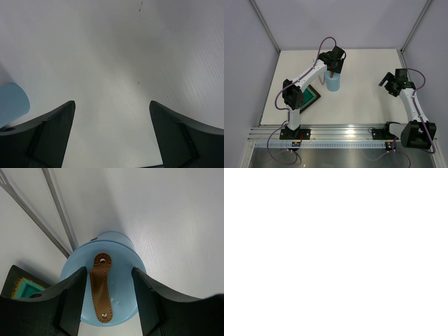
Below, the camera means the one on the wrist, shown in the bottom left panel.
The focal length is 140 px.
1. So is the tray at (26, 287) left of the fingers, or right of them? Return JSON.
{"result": "left"}
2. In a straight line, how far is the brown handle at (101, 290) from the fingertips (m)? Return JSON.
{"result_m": 0.024}
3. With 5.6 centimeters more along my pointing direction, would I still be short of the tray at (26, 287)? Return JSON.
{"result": true}
